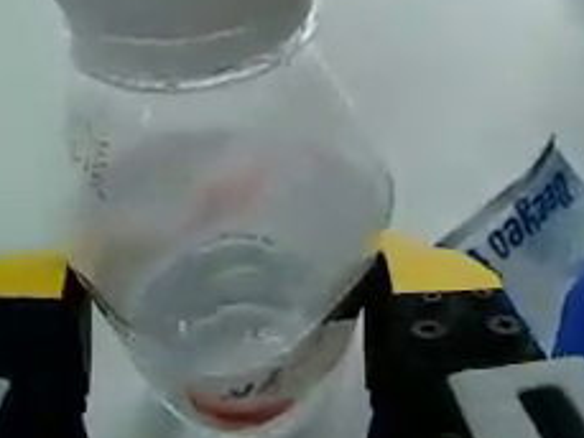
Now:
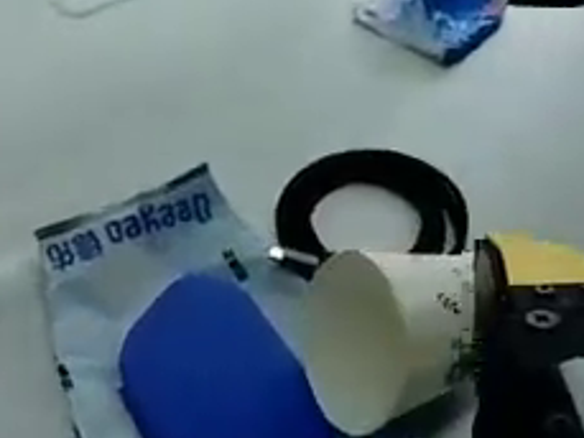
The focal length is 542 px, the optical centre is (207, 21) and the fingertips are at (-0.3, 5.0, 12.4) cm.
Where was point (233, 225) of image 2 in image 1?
out of view
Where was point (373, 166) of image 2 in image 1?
out of view
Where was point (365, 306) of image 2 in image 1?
out of view
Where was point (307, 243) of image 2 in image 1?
out of view
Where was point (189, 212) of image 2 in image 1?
[555, 198]
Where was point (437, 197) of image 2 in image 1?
out of view
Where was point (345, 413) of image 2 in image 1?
out of view
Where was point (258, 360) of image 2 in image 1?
out of view
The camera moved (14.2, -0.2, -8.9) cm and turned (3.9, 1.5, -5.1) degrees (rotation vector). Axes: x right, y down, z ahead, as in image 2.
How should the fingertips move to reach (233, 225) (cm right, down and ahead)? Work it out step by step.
Match in image 1: out of view, so can't triangulate
Depth by eye ≈ 26.9 cm
Right of the camera ≈ 1.3 cm
Down from the camera ≈ 10.7 cm
From the fingertips = (right, down, depth) - fingertips = (1.3, 10.7, 26.9) - (-0.3, 5.0, 12.4) = (1.6, 5.7, 14.5) cm
Would closing now pinch that exact spot? no
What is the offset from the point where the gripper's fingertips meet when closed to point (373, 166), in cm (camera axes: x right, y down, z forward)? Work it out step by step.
Match in image 1: out of view, so can't triangulate
Depth by eye ≈ 30.9 cm
Right of the camera ≈ 10.0 cm
Down from the camera ≈ 8.8 cm
From the fingertips = (right, down, depth) - fingertips = (10.0, 8.8, 30.9) - (-0.3, 5.0, 12.4) = (10.3, 3.8, 18.5) cm
Would closing now pinch that exact spot? no
